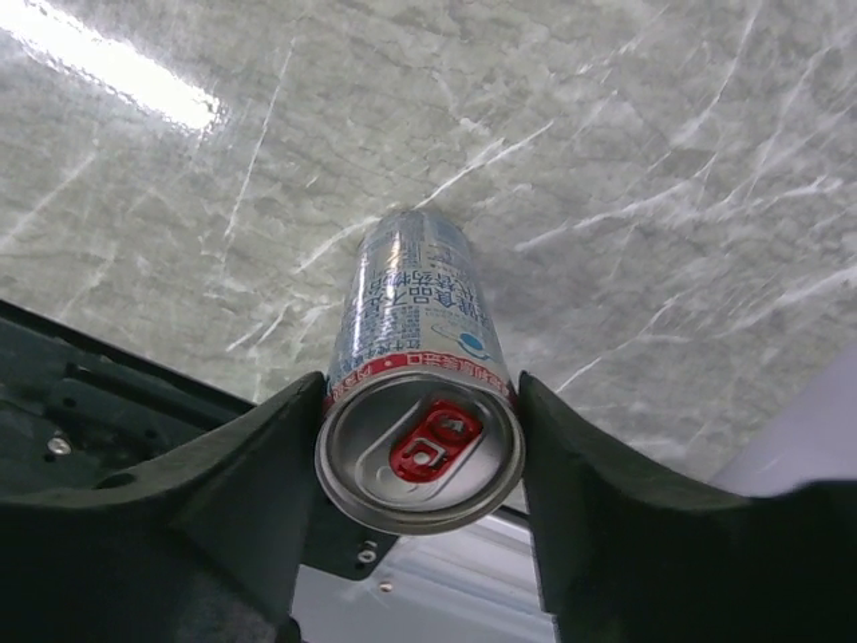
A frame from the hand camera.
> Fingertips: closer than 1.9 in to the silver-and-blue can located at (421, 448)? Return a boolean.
True
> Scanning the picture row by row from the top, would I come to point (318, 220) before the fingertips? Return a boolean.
True
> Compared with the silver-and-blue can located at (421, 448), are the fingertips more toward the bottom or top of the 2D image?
Top
